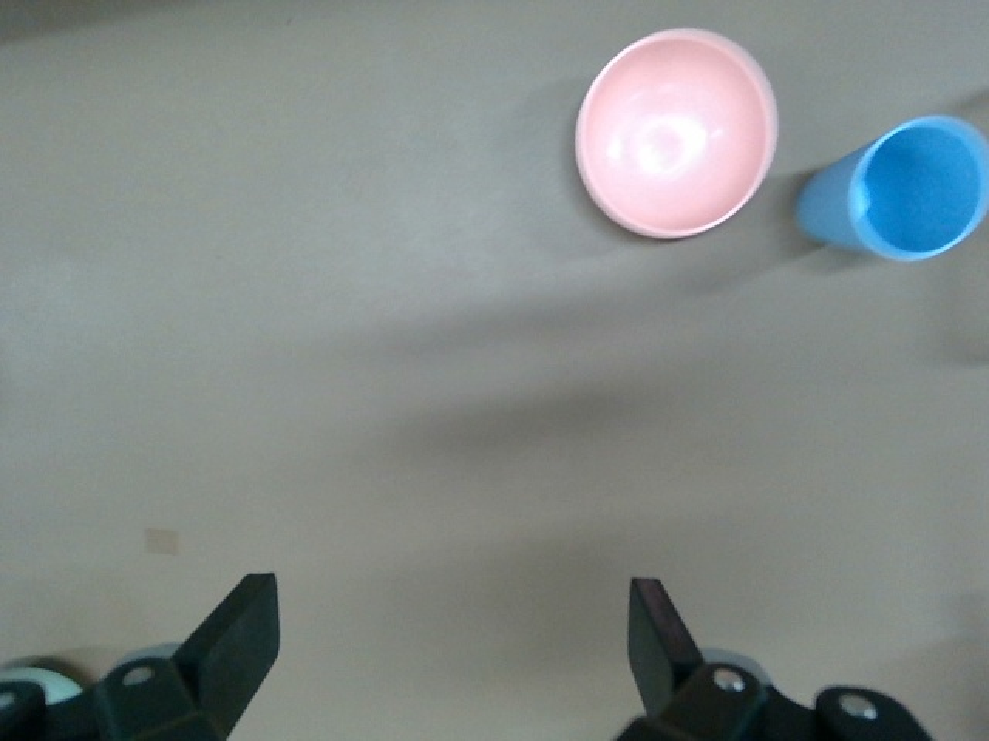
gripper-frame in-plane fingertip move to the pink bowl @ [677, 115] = right 5.8 inches and up 8.6 inches
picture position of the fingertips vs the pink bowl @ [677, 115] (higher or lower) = lower
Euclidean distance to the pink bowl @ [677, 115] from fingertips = 15.9 inches
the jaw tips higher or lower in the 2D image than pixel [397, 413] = lower
